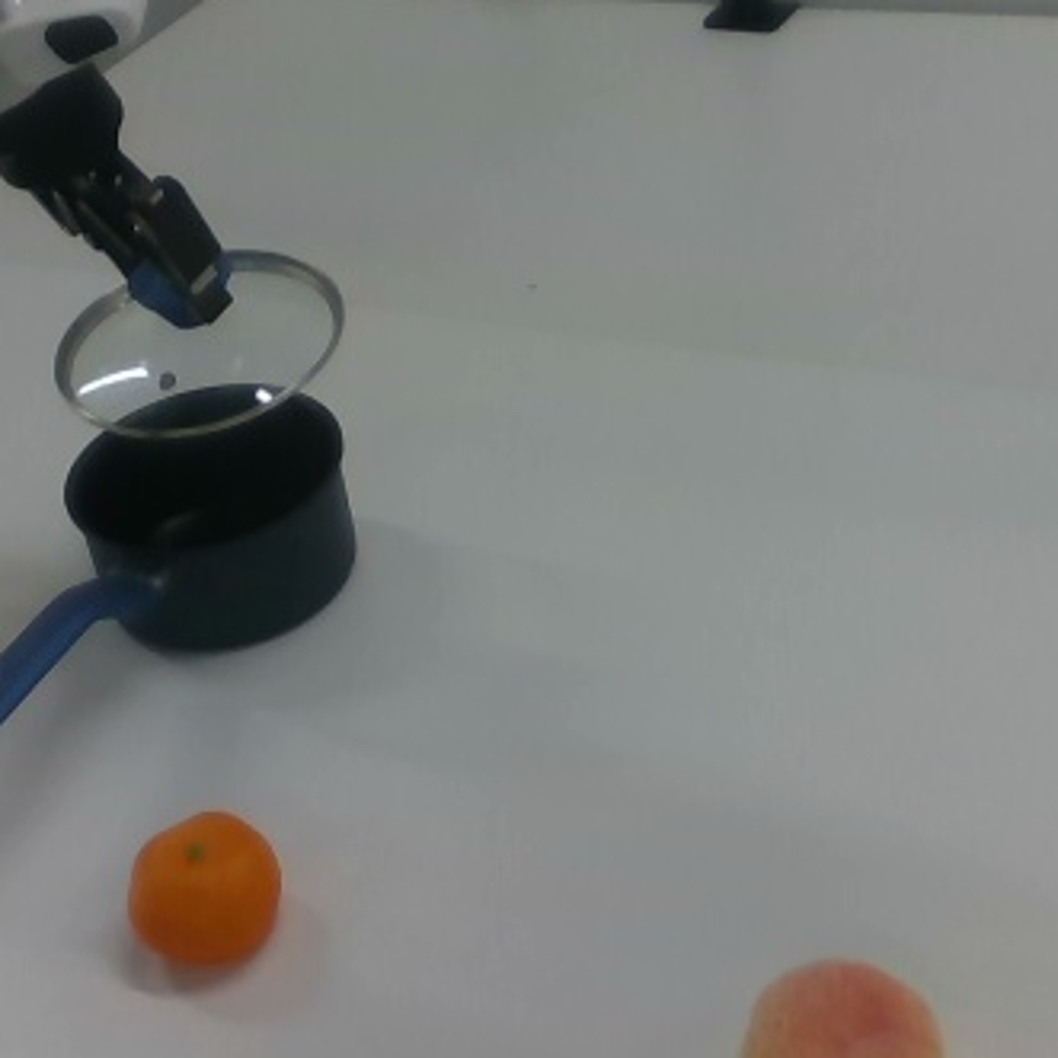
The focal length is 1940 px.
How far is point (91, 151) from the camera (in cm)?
98.8
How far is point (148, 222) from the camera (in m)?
0.988
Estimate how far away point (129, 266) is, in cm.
110.8
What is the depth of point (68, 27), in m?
0.928
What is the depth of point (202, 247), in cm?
102.8
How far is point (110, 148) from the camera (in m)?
0.996
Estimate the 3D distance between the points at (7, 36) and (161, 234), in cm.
12.9
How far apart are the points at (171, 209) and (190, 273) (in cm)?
4.1
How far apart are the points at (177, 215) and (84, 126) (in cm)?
6.5
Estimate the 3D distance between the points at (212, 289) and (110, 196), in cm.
8.5
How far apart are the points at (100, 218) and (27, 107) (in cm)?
7.8
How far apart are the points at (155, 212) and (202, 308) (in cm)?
9.2
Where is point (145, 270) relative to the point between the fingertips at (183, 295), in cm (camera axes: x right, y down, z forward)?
-2.4, -1.6, 1.4
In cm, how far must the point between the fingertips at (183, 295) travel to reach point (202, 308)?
3.8
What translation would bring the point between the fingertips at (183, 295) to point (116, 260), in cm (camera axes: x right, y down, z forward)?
-3.8, -2.0, -0.1
